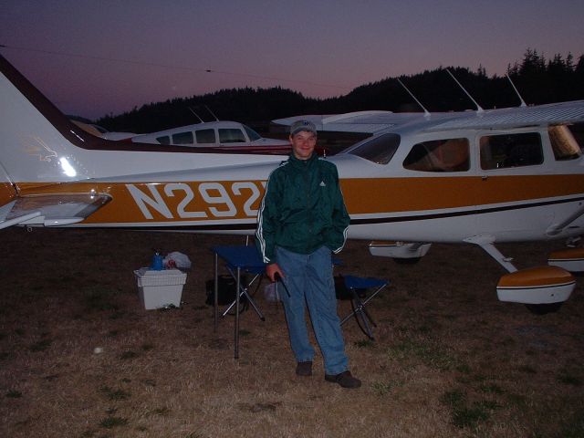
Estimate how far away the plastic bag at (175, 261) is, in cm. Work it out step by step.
Endpoints: (163, 260), (191, 263)
Actual span ≈ 36.1 cm
Apparent span = √((191 - 163)² + (263 - 260)²) = 28 px
Focal length ≈ 560 px
Distance = focal length · actual span / apparent span = 560 · 36.1 / 28 = 722.0 cm
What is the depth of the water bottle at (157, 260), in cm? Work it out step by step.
Endpoints: (157, 250), (157, 270)
Actual span ≈ 21.5 cm
Apparent span = 270 - 250 = 20 px
Distance = focal length · actual span / apparent span = 560 · 21.5 / 20 = 602.0 cm
